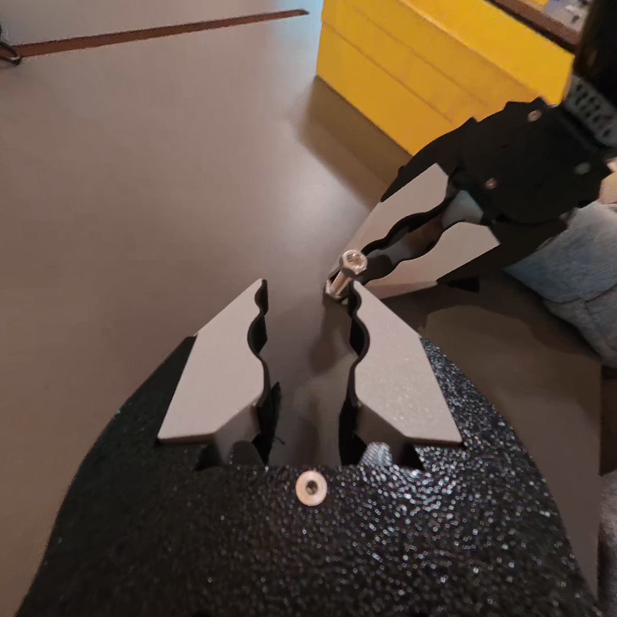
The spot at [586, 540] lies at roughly 6.2 inches from the camera.
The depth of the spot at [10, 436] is 4.7 inches.
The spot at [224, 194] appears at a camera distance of 8.6 inches.
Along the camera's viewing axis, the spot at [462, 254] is 6.3 inches out.
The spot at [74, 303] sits 6.0 inches from the camera.
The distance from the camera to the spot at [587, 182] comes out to 5.5 inches.
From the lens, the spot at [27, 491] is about 4.4 inches away.
